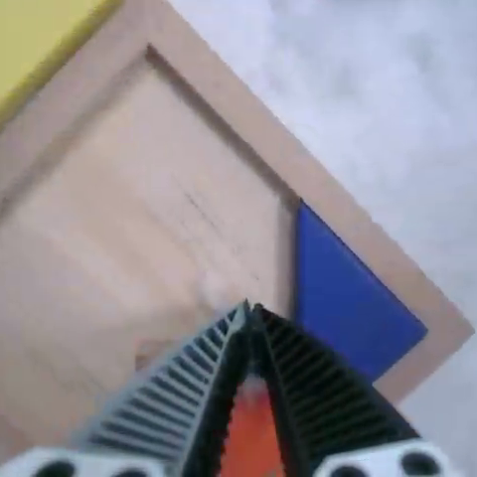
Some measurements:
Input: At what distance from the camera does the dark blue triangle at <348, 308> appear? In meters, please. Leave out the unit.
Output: 0.117
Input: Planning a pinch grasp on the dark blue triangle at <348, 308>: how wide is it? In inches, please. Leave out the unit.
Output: 0.9
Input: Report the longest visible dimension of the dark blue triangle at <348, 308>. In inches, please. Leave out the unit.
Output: 1.5
